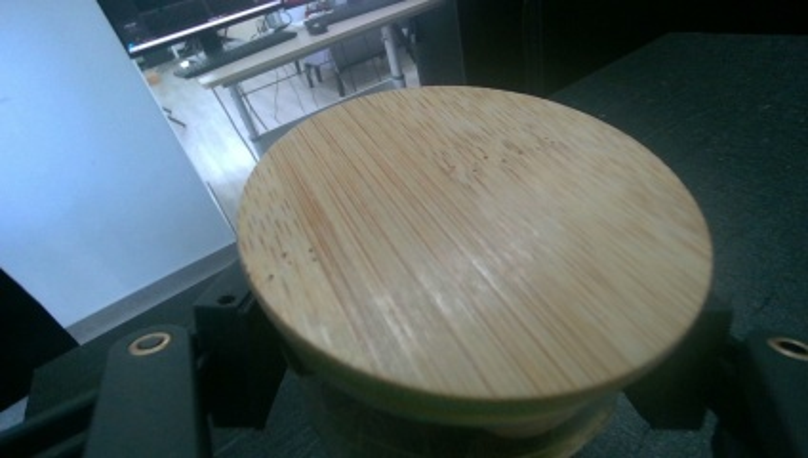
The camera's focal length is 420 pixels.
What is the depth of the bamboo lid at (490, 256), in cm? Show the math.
Real size ≈ 7.3 cm
Edge pixels: (242, 256), (709, 256)
Size in the image = 709 - 242 = 467 px
Distance from the camera = focal length · real size / size in the image = 420 · 7.3 / 467 = 6.6 cm
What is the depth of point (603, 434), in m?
0.114
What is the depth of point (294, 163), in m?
0.083
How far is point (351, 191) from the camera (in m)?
0.076
